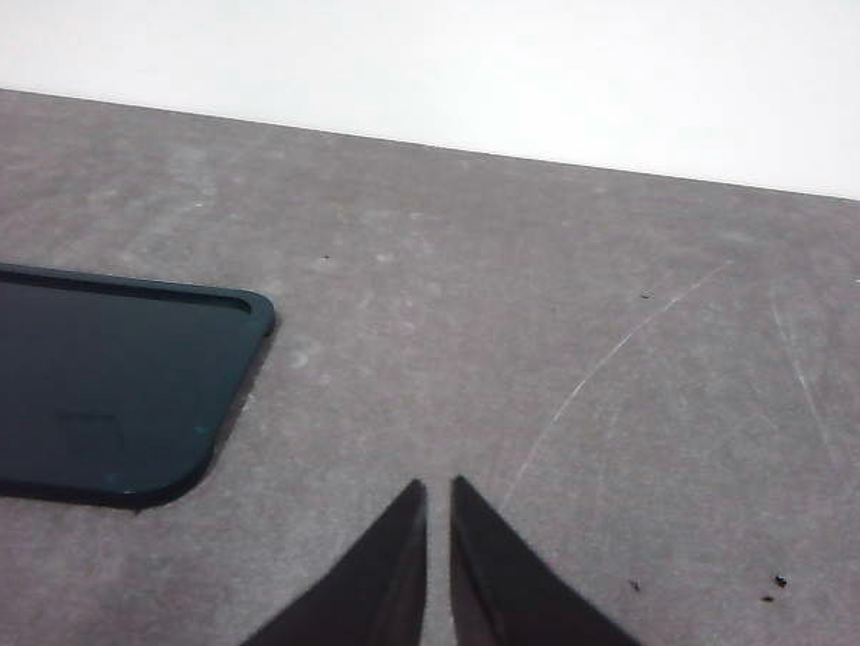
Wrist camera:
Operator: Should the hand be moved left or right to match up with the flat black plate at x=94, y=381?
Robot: Left
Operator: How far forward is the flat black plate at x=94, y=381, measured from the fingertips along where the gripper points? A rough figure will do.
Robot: 0.18 m
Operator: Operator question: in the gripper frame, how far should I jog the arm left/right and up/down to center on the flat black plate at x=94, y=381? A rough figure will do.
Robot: Left: 0.16 m, down: 0.06 m
